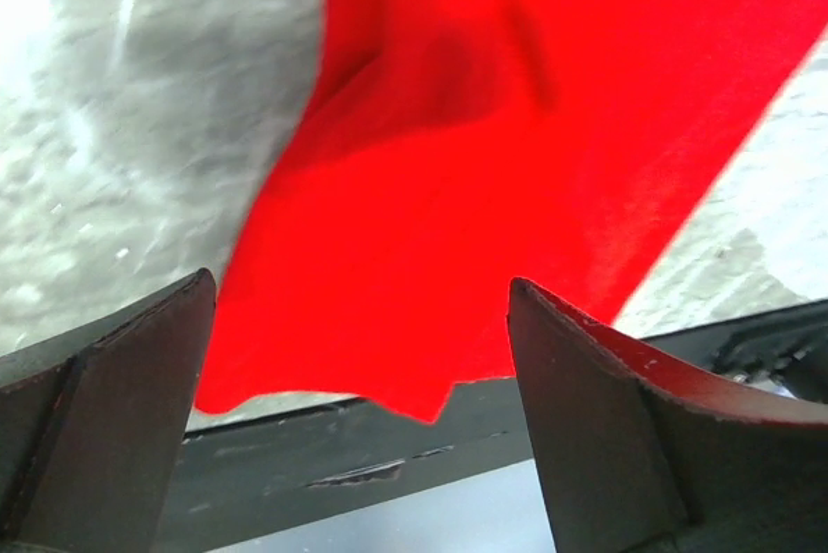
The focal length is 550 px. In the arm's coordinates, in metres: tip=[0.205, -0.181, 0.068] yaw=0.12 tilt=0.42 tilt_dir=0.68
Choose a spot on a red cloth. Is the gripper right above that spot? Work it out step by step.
Red cloth: at (554, 57)
Spot straight below the gripper: (307, 178)
Error right in the image: about 0.094 m
Error up in the image: about 0.033 m
Image right, in the arm's axes = (cos(yaw), sin(yaw)) = (cos(0.12), sin(0.12)) = (0.993, 0.120)
Image up, in the arm's axes = (-sin(yaw), cos(yaw)) = (-0.120, 0.993)
Move = error right * image right + error up * image up = 0.094 * (0.993, 0.120) + 0.033 * (-0.120, 0.993) = (0.089, 0.044) m
Target = tip + move = (0.205, -0.181) + (0.089, 0.044) = (0.294, -0.137) m
Distance to move = sqrt(0.089^2 + 0.044^2) = 0.099 m
Lined up (within 0.02 m)? 0.099 >= 0.02, so no
